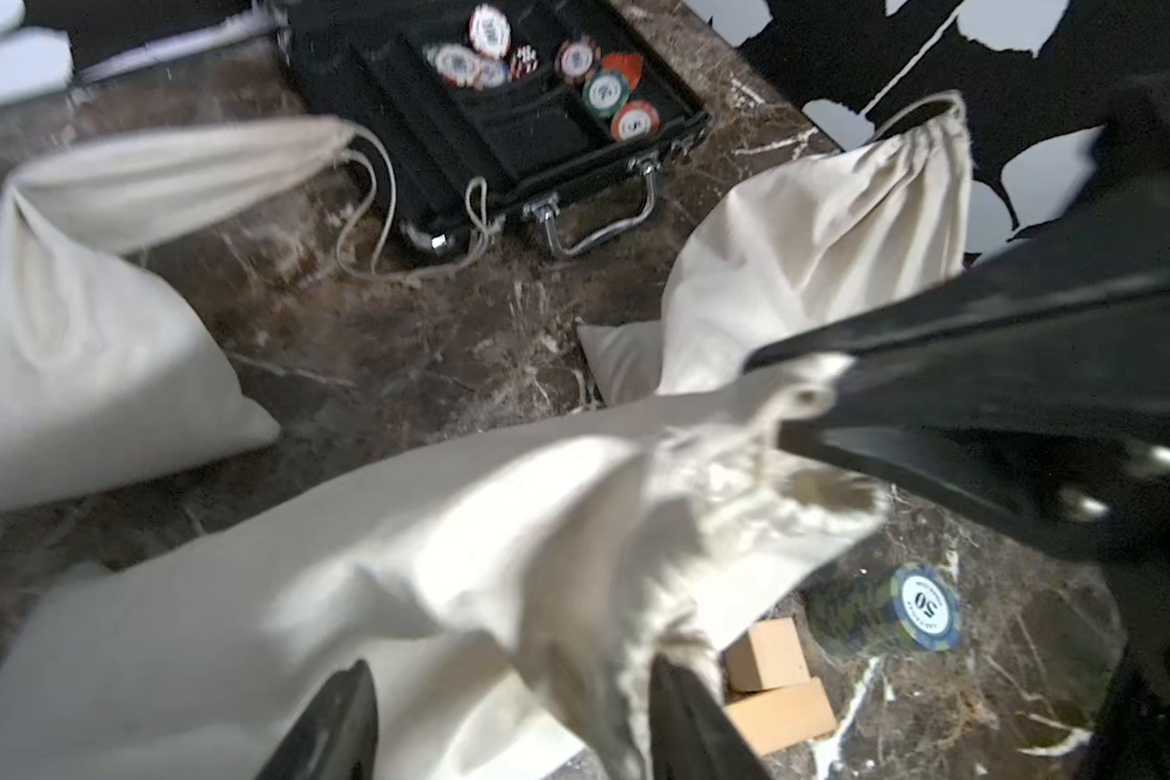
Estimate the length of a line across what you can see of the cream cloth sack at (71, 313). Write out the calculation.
Physical span ≈ 13.3 cm
Edges: (40, 159), (106, 488)
Span in the image = √((106 − 40)² + (488 − 159)²) = 336 px
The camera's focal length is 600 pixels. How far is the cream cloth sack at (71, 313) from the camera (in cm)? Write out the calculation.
Distance from the camera = focal length × physical span / span in the image = 600 × 13.3 / 336 = 23.8 cm
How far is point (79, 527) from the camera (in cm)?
29.7
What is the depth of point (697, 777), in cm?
7.2
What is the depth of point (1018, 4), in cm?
51.0
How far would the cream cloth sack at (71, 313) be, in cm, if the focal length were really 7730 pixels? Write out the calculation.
Distance from the camera = focal length × physical span / span in the image = 7730 × 13.3 / 336 = 306.0 cm
